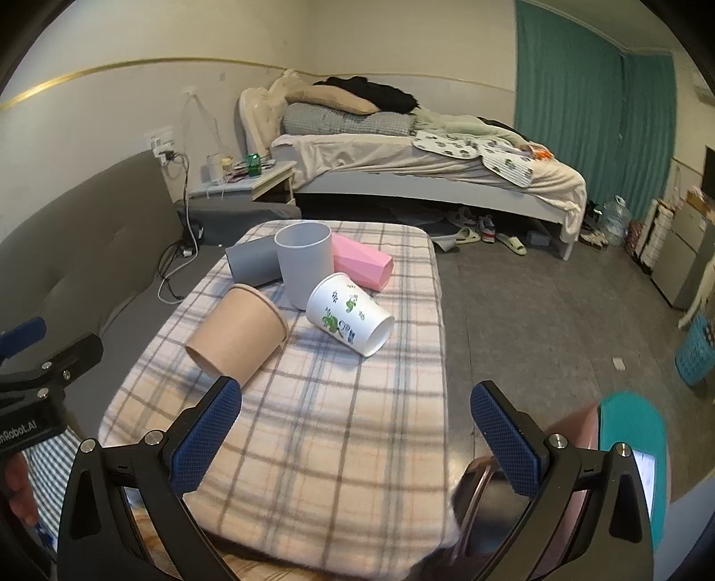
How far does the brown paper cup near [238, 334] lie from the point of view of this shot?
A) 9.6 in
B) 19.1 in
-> A
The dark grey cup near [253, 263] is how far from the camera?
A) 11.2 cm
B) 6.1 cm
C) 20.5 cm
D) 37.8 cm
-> D
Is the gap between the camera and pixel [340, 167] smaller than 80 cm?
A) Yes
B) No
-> B
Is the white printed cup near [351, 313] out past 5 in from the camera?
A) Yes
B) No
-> A
